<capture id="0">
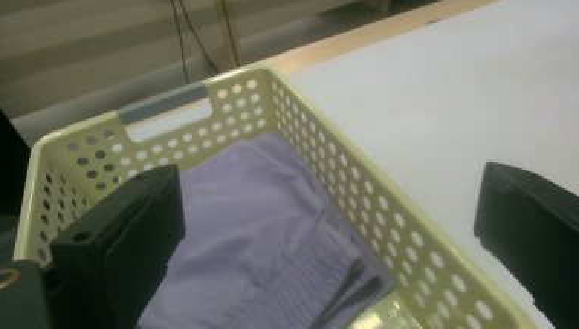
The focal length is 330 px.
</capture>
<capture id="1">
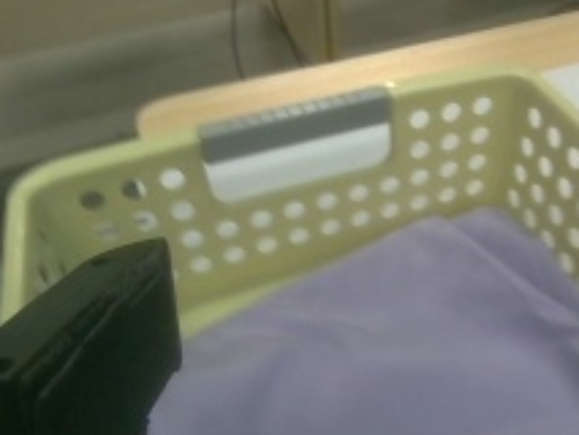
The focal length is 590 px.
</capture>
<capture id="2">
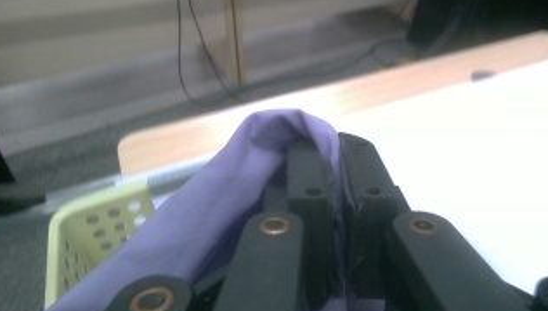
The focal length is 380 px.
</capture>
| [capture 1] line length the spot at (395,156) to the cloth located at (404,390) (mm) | 102 |
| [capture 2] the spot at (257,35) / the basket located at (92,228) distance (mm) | 1774 |
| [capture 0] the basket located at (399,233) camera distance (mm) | 198 |
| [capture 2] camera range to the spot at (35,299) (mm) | 958 |
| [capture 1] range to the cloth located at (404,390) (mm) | 208 |
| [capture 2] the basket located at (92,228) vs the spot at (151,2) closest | basket located at (92,228) |
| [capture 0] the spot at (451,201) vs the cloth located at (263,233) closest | cloth located at (263,233) |
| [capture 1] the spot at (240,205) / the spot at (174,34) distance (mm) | 1601 |
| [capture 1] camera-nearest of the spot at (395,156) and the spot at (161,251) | spot at (161,251) |
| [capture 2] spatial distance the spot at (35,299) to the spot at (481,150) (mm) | 1045 |
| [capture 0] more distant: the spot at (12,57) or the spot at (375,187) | spot at (12,57) |
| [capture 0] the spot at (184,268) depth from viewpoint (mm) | 235 |
